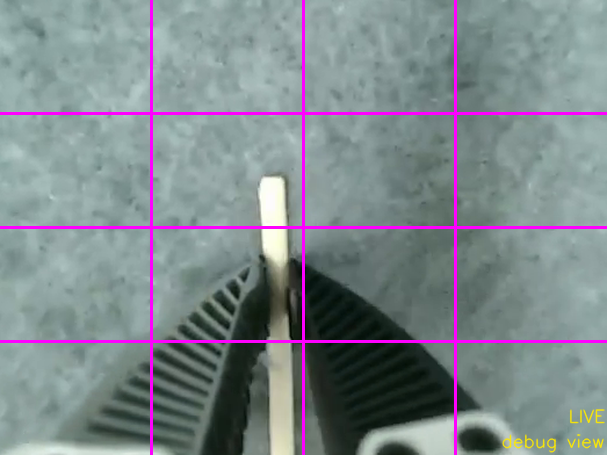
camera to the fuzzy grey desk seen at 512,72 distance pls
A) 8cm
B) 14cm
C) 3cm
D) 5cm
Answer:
B
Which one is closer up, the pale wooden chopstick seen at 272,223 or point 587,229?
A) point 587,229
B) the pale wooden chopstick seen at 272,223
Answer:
B
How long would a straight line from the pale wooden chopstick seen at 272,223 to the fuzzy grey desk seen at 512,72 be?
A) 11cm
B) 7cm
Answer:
B
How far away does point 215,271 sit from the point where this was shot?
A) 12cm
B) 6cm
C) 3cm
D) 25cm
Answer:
A
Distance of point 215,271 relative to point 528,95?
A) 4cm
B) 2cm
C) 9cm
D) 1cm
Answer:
C
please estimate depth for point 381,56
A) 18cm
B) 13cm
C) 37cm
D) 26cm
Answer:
B
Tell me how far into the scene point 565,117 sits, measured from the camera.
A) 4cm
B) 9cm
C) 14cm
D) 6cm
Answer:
C
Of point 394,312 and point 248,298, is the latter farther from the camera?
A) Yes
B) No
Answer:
B
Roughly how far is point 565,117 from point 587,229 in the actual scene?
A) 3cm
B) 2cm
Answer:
A
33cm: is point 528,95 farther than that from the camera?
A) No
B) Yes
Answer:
A
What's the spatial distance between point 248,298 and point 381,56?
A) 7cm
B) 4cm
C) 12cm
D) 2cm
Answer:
A
